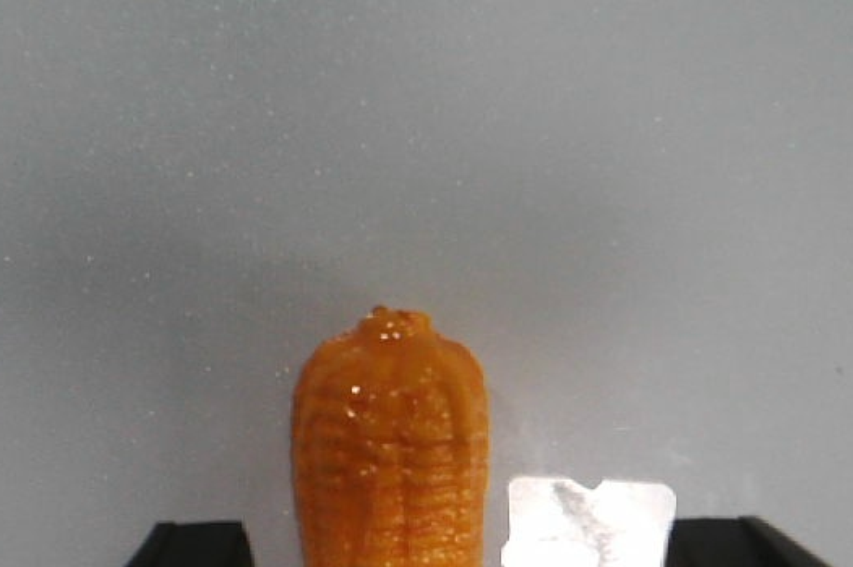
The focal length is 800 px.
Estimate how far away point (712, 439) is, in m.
0.207
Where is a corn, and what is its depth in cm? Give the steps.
Position in the image: (388, 400)
Edge pixels: (302, 541), (480, 541)
Span in pixels = 480 - 302 = 178 px
Actual span ≈ 3.9 cm
Depth = focal length · actual span / span in pixels = 800 · 3.9 / 178 = 17.5 cm
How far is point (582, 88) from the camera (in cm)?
19.9
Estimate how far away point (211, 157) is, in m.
0.200
